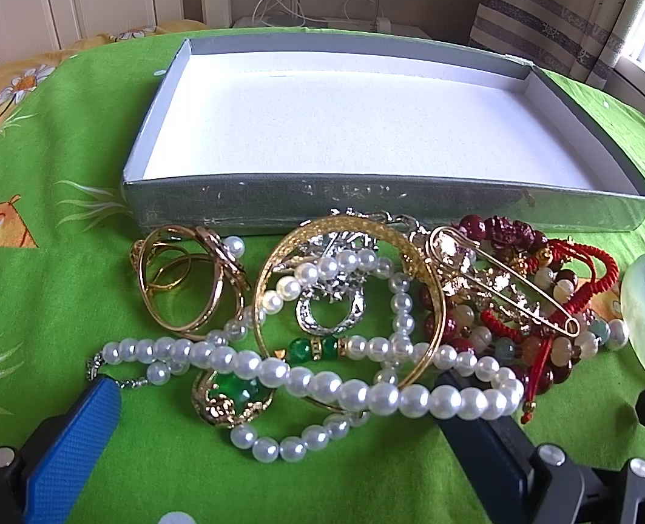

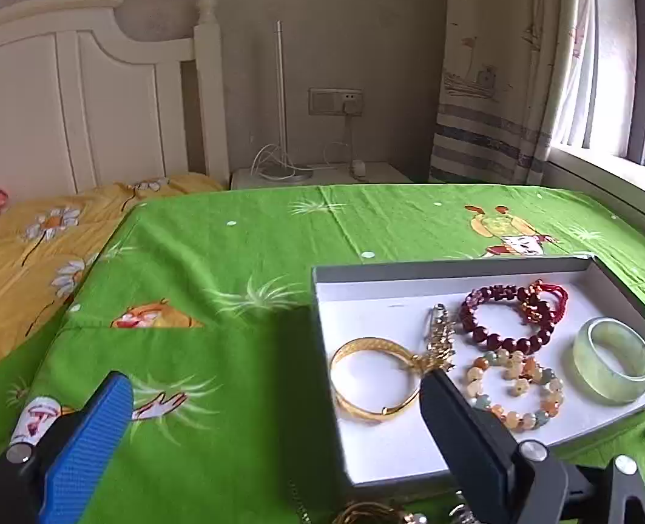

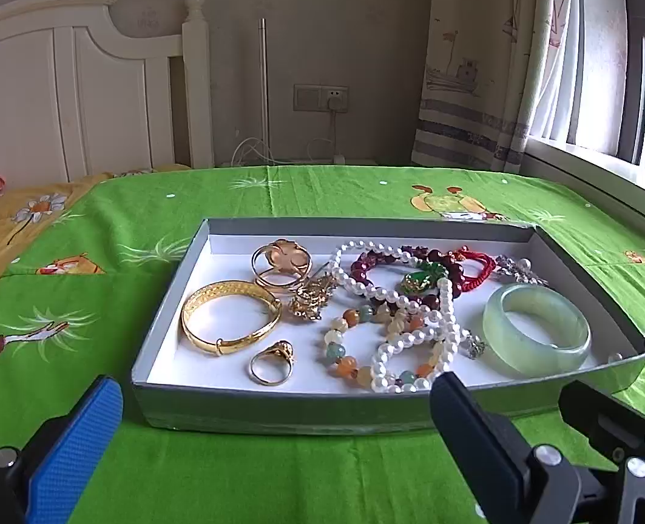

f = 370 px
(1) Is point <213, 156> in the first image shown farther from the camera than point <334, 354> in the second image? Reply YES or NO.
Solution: NO
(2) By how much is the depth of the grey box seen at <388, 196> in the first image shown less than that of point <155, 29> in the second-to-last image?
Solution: 74.9 cm
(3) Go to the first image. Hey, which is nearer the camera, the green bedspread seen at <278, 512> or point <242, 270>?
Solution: The green bedspread seen at <278, 512>
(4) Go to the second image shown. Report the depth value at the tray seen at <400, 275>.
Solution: ~29.0 cm
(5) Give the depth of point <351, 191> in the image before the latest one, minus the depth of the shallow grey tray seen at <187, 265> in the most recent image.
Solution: 28.5 cm
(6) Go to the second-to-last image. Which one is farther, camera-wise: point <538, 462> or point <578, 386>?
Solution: Point <578, 386>
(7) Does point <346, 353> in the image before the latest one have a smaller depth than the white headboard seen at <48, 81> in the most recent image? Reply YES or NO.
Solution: YES
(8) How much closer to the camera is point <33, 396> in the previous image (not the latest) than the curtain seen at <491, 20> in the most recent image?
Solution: 54.5 cm
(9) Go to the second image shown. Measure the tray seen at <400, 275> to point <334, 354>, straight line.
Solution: ~9.0 cm
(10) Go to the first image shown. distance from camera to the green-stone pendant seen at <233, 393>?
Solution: ~10.2 cm
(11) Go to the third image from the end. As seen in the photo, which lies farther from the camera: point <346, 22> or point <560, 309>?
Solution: Point <346, 22>
